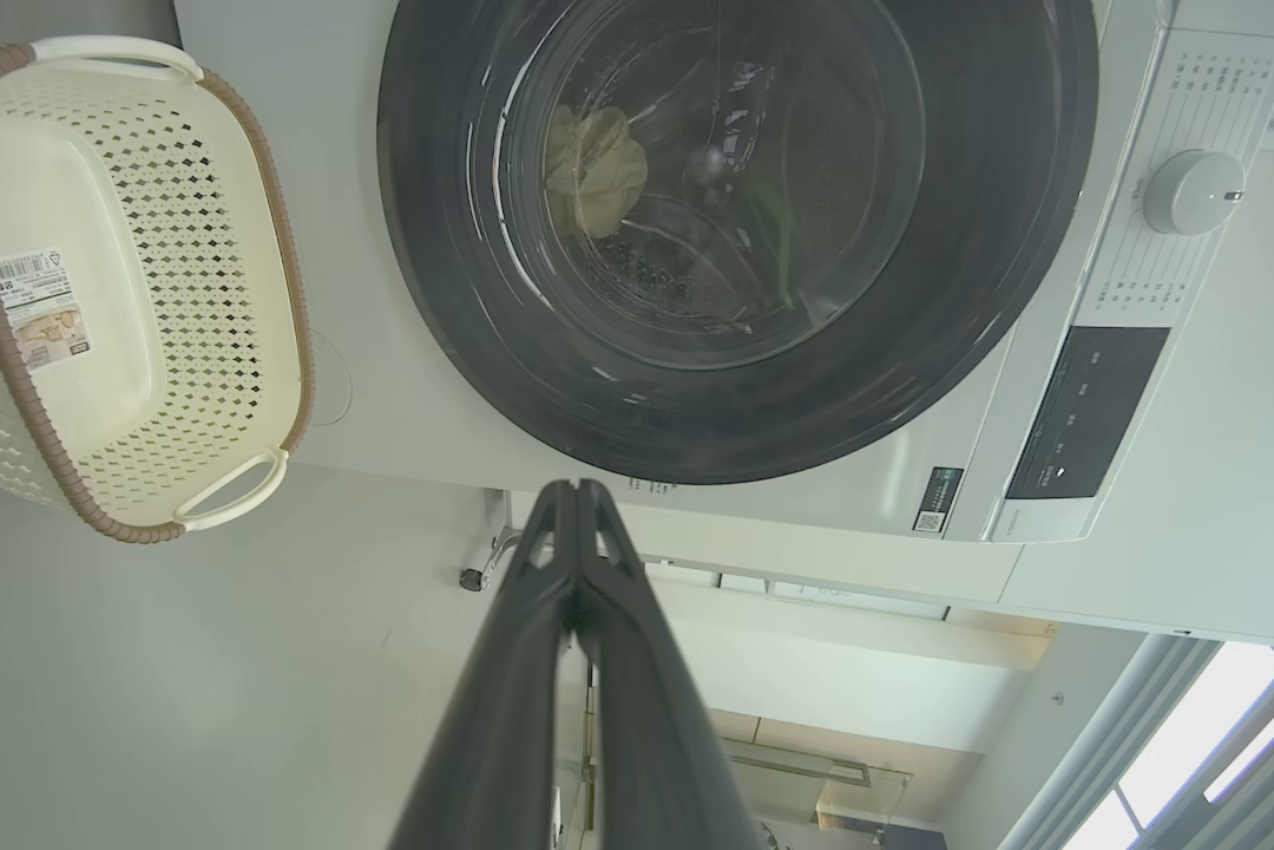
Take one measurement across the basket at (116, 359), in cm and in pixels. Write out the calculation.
Actual size: about 27.0 cm
Endpoints: (12, 45), (176, 537)
Apparent size = sqrt((176 - 12)^2 + (537 - 45)^2) = 519 px
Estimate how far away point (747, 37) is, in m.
0.406
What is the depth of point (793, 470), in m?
0.454
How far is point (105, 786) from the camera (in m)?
0.462
